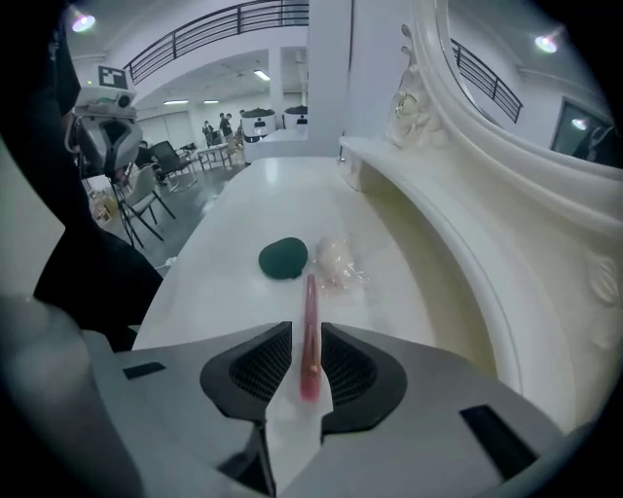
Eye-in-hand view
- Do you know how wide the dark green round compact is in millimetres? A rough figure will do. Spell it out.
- fifty-eight millimetres
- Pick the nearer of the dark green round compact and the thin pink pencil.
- the thin pink pencil
